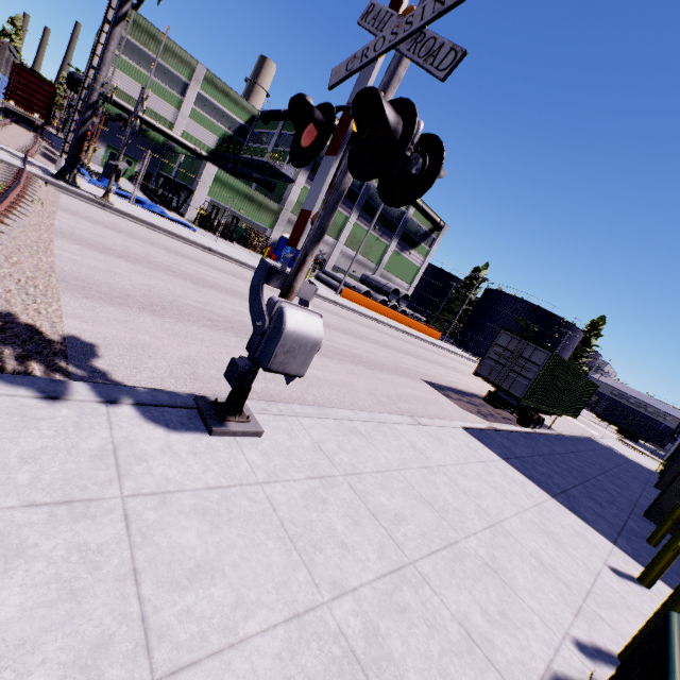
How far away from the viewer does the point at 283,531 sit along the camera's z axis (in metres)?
3.07

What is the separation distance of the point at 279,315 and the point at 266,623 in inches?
96.9

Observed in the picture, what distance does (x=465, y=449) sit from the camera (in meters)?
7.85

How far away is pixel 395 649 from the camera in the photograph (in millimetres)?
2559

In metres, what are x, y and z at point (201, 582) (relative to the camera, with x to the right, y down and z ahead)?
(-0.95, 1.66, 2.32)

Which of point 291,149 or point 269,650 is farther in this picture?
point 291,149

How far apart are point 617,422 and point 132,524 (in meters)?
66.9

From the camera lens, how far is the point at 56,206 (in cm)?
1130

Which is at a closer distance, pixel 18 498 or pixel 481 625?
pixel 18 498

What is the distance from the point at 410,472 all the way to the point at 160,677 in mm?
4184

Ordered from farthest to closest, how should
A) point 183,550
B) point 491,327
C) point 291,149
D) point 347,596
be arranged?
point 491,327, point 291,149, point 347,596, point 183,550

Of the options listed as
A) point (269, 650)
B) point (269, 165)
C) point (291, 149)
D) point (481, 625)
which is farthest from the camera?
point (269, 165)

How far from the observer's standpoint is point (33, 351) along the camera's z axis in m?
4.00

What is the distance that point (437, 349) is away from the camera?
3462cm

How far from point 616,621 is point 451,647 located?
3.25 meters

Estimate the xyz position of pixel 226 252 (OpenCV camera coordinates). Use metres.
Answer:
(-6.80, -5.27, 20.44)

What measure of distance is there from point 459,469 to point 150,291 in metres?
7.89

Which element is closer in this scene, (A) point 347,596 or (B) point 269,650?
(B) point 269,650

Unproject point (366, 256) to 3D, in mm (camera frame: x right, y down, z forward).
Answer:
(3328, -10663, 43469)

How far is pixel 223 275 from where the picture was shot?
14.5 meters

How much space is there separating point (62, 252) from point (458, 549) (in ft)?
31.4

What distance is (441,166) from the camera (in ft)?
10.2

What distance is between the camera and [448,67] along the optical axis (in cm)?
282
